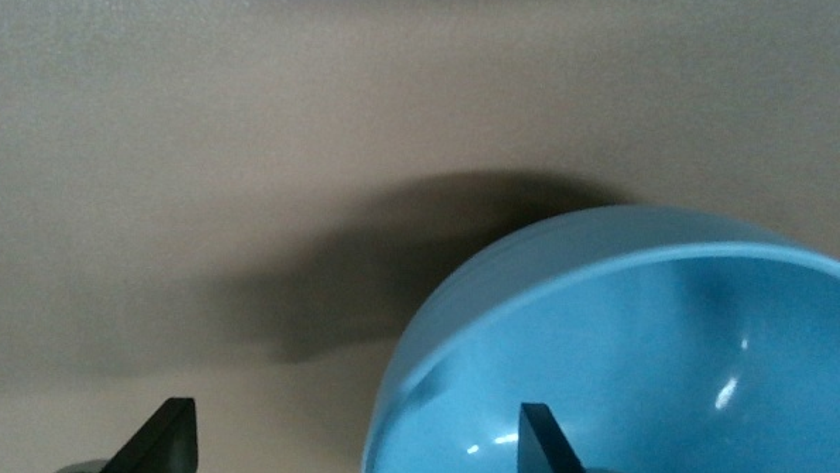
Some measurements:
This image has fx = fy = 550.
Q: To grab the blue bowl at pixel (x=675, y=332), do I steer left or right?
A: Right
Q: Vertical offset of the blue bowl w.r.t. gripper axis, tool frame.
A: Up by 0.028 m
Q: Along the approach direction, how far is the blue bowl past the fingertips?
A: 0.008 m
